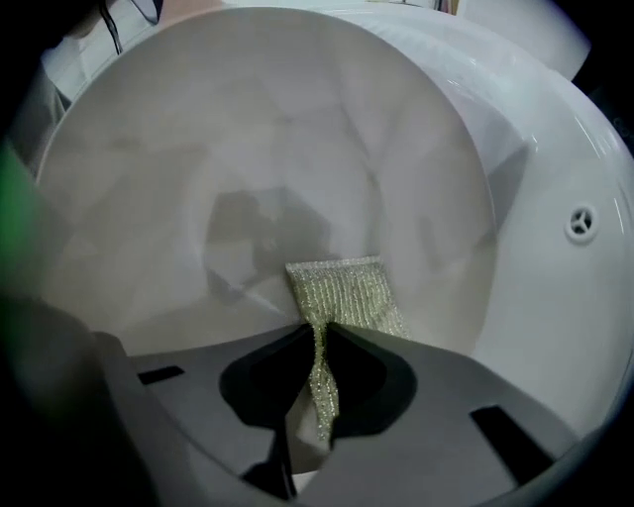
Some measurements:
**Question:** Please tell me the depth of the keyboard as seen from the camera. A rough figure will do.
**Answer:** no keyboard in view

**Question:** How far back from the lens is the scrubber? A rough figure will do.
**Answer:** 123 mm

